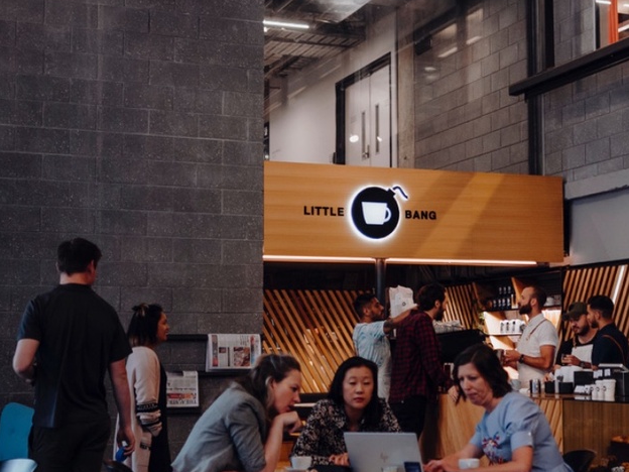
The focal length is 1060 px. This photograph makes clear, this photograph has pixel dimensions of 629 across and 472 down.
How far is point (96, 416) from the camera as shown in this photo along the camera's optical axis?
497 centimetres

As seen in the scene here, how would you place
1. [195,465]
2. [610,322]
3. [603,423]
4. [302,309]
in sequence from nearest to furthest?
[195,465] → [603,423] → [610,322] → [302,309]

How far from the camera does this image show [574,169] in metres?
10.5

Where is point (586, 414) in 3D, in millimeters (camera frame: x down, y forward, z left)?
(1023, 6006, -1560)

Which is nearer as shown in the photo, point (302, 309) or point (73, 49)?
point (73, 49)

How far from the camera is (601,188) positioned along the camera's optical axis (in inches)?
395

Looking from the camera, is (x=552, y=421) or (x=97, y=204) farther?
(x=97, y=204)

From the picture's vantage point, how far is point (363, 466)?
4429 mm

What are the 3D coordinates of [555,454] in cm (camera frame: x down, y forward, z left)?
(92, 440, -101)

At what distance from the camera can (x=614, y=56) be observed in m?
9.49

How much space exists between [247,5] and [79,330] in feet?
13.5

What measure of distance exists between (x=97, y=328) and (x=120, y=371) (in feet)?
0.77

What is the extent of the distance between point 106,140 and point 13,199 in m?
0.80

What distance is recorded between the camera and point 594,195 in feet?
33.5

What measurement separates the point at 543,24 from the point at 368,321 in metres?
4.17

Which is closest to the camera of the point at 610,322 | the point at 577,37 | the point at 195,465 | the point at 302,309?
the point at 195,465

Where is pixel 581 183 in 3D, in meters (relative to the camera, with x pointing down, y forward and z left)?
(-0.52, 10.36, -2.64)

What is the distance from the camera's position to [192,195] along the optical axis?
808cm

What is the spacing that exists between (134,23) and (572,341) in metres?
4.82

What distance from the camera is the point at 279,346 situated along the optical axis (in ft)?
40.1

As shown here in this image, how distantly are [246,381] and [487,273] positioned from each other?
7304 millimetres

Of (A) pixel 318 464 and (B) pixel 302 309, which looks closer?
(A) pixel 318 464

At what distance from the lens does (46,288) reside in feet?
24.9
